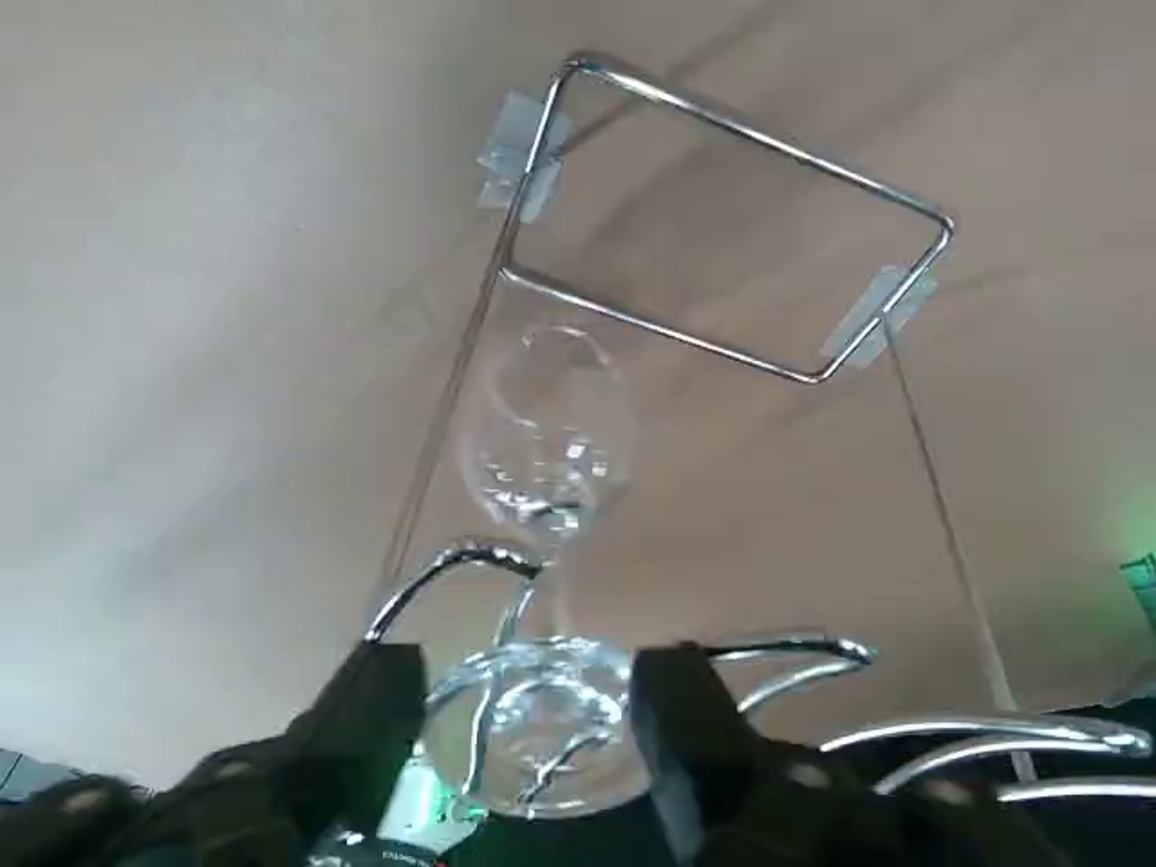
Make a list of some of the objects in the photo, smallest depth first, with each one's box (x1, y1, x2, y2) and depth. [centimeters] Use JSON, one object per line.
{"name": "clear tape piece", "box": [477, 90, 573, 224], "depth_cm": 32.1}
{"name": "clear tape piece", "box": [820, 266, 937, 368], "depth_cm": 35.5}

